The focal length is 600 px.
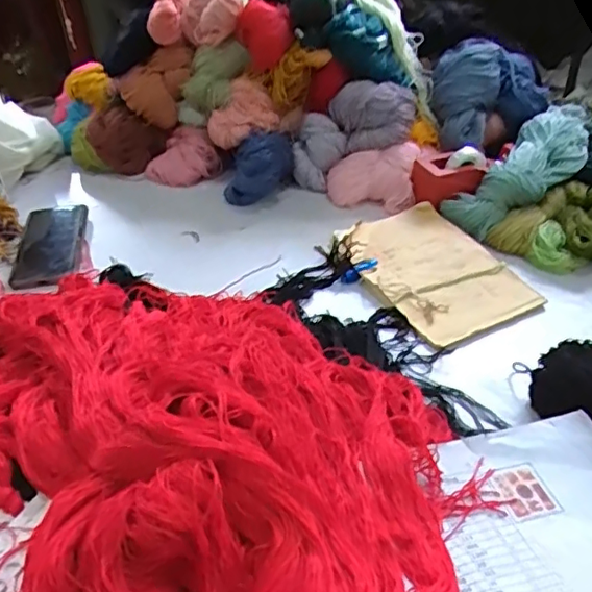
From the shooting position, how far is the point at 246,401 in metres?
0.43

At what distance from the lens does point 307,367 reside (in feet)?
1.68

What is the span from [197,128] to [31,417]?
1.751 feet

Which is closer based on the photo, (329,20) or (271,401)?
(271,401)

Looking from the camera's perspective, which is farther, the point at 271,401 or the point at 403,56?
the point at 403,56

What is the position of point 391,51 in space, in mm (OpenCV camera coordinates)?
(128, -329, 806)

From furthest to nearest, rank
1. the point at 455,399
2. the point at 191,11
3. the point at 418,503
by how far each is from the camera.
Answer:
the point at 191,11 → the point at 455,399 → the point at 418,503

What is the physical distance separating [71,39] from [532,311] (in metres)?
2.46

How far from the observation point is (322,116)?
839 millimetres

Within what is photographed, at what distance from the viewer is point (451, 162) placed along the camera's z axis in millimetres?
753

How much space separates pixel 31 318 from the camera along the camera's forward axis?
553 millimetres

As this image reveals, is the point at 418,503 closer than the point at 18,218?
Yes

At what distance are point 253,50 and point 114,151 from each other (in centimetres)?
25.0

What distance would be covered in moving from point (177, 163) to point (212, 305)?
1.151ft

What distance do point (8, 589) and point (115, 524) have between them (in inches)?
4.01

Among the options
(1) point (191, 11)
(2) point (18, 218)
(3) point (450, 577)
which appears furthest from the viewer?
(1) point (191, 11)

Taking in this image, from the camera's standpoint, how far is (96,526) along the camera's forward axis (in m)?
0.37

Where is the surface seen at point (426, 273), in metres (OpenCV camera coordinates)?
(0.143, -0.025, 0.654)

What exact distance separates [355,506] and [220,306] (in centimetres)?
27.7

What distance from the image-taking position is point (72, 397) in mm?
482

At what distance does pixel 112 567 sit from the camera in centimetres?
35.5

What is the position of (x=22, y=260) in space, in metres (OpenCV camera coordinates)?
(-0.331, -0.044, 0.724)

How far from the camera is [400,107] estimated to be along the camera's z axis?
79.1 cm
